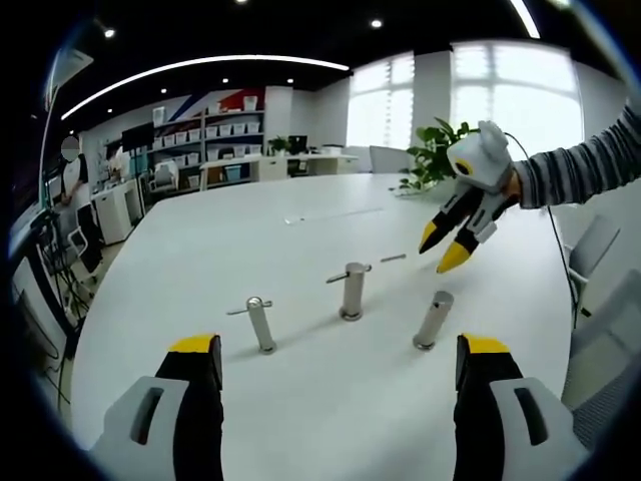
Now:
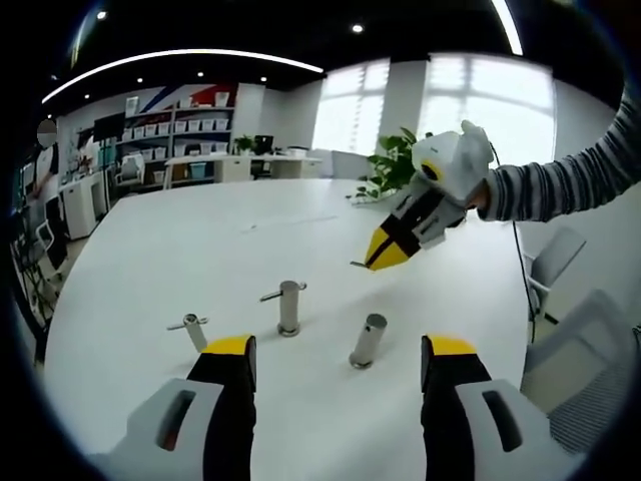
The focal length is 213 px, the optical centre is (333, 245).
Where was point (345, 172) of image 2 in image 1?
[383, 167]
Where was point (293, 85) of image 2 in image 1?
[321, 85]
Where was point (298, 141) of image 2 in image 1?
[332, 139]
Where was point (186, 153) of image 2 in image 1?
[220, 157]
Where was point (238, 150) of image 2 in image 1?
[273, 151]
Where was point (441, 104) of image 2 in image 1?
[470, 94]
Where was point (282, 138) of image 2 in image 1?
[316, 137]
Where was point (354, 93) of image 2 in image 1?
[382, 88]
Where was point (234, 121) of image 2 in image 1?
[266, 124]
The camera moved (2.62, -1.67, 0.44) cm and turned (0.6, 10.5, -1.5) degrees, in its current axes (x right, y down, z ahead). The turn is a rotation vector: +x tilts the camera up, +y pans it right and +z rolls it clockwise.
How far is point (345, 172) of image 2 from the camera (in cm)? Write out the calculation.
In image 1: (383, 167)
Lens distortion: small
Without the rotation = (383, 167) rotated by (-0.6, -10.5, 1.5) degrees = (345, 172)
Disparity in x = 345 − 345 = 0 px, too small to triangulate
Estimated depth ≈ 144.5 cm
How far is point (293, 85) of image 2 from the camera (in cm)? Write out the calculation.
In image 1: (321, 85)
Lens distortion: too large to triangulate
Estimated depth ≈ 446.4 cm
